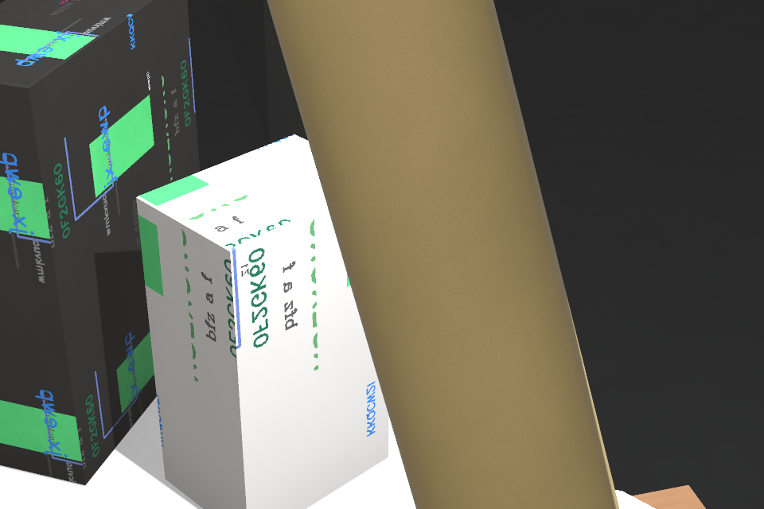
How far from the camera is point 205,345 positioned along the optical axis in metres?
0.560

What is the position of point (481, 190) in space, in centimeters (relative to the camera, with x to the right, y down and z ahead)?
(2.1, -1.4, 28.5)

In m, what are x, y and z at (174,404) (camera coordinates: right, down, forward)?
(-0.094, 0.068, 0.600)

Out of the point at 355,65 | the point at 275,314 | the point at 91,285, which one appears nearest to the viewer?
the point at 355,65

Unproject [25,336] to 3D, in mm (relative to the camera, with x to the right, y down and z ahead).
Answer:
(-160, 37, 595)

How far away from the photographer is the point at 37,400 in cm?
61.3

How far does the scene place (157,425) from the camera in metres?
0.672

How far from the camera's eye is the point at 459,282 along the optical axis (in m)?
0.288

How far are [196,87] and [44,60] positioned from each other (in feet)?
6.663

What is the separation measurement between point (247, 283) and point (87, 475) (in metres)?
0.161

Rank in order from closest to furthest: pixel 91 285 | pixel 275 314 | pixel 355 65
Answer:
pixel 355 65, pixel 275 314, pixel 91 285

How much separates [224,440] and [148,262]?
3.33 inches

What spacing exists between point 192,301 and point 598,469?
27.7cm

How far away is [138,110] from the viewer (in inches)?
24.42

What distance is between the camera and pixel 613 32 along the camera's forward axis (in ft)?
9.233

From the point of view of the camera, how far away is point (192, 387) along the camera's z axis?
582 millimetres

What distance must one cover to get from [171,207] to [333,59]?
0.282 m

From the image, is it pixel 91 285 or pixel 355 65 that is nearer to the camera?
pixel 355 65

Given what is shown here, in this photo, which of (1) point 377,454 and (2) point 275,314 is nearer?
(2) point 275,314

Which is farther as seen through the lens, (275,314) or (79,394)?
(79,394)

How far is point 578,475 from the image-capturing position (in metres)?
0.307

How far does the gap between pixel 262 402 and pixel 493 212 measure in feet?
0.978

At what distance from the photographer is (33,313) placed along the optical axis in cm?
58.7
